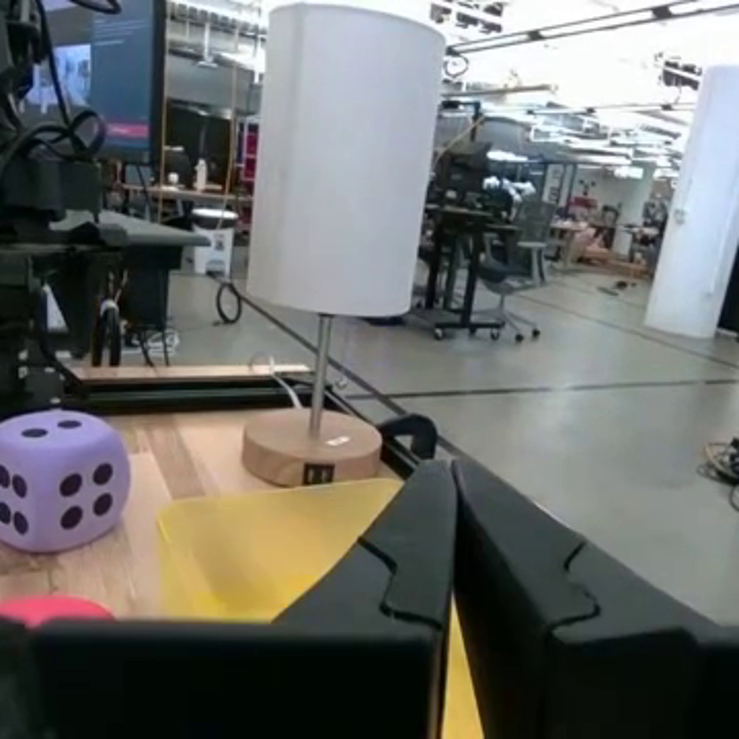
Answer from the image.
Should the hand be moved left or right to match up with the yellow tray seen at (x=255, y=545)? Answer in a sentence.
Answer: To reach the yellow tray seen at (x=255, y=545), the hand has to go left.
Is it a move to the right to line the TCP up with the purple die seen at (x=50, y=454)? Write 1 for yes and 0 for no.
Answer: 0
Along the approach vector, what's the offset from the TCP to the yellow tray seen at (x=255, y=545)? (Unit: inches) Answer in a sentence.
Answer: Along the gripper's pointing direction, the yellow tray seen at (x=255, y=545) lies ahead of the fingertips by 12 inches.
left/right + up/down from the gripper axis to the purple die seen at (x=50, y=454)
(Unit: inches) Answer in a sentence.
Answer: In the gripper's frame, pointing the fingers straight at the purple die seen at (x=50, y=454) calls for a shift of 10 inches left and 6 inches down.
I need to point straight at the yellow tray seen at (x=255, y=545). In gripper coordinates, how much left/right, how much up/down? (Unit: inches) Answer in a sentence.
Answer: In the gripper's own frame, pointing the fingers straight at the yellow tray seen at (x=255, y=545) calls for a shift of 4 inches left and 9 inches down.
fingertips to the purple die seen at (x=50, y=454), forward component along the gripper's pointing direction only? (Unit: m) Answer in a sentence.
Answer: Ignoring sideways offset, the purple die seen at (x=50, y=454) is ahead of the fingertips along the gripper's axis by 0.31 meters.
